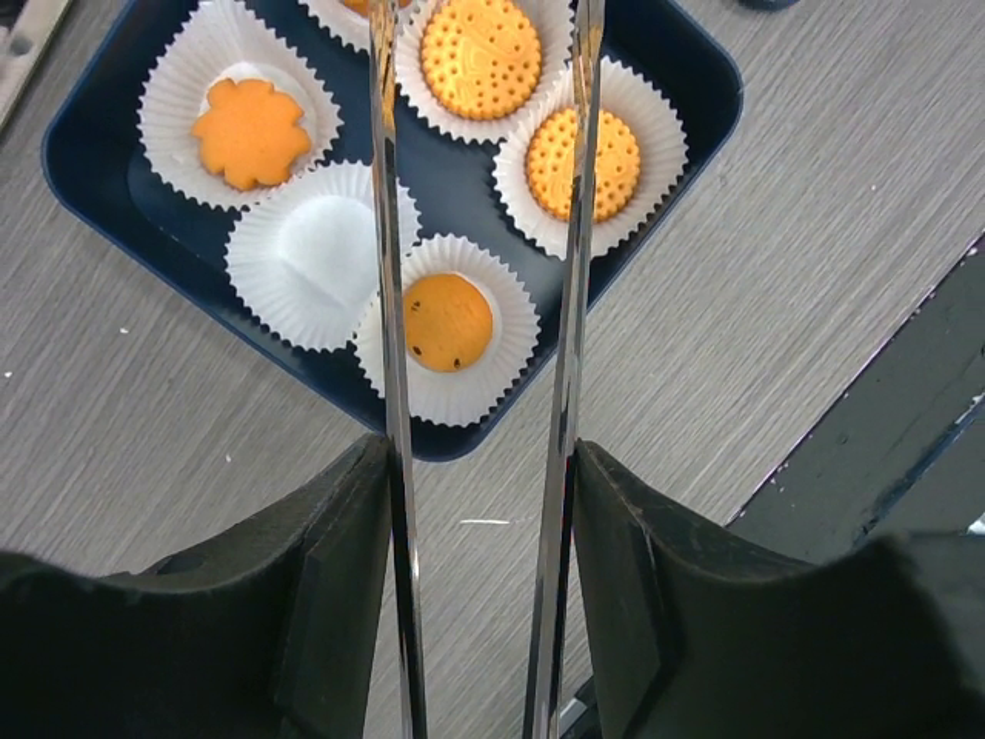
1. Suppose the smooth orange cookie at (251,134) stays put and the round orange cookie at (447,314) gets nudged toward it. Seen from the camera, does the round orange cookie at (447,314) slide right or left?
left
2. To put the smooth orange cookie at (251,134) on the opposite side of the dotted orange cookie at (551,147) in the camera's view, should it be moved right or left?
right
